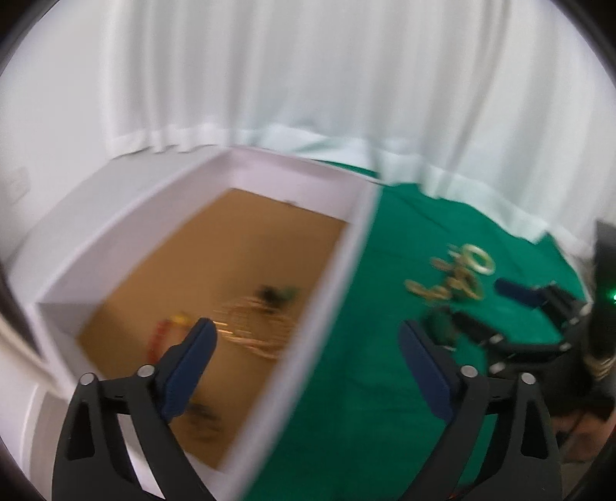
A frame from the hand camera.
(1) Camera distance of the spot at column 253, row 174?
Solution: 437 millimeters.
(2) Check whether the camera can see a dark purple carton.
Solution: Nope.
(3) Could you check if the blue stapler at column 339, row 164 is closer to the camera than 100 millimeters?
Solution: I don't see the blue stapler anywhere in the frame.
